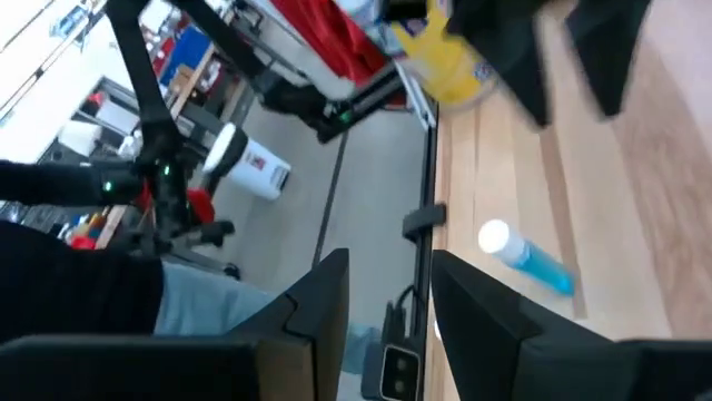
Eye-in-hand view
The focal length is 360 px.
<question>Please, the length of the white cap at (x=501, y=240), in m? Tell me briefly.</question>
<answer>At its longest, the white cap at (x=501, y=240) measures roughly 0.032 m.</answer>
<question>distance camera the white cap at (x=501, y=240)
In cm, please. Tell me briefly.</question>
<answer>Measured from the camera, the white cap at (x=501, y=240) is 23.1 cm away.</answer>
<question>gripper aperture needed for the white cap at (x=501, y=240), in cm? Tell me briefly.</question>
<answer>From the image, the width of the white cap at (x=501, y=240) is estimated at 2.0 cm.</answer>
